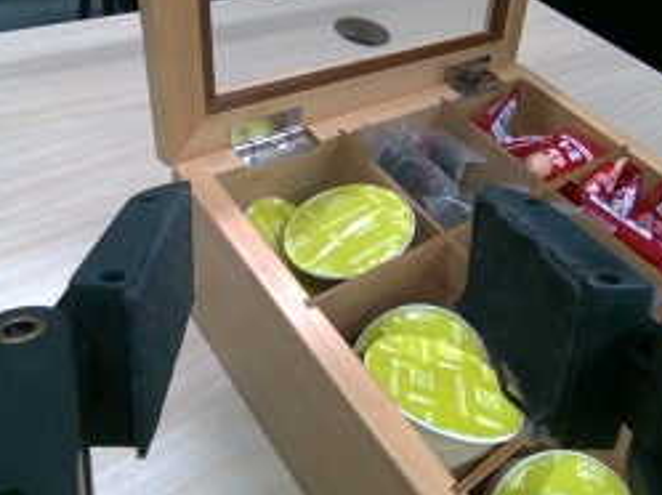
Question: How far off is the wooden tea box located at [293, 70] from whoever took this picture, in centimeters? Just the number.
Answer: 26.1

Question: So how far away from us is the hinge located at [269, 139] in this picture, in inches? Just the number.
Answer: 9.9

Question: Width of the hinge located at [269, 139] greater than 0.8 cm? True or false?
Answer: True

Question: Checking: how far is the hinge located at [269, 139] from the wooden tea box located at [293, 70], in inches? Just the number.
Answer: 1.4

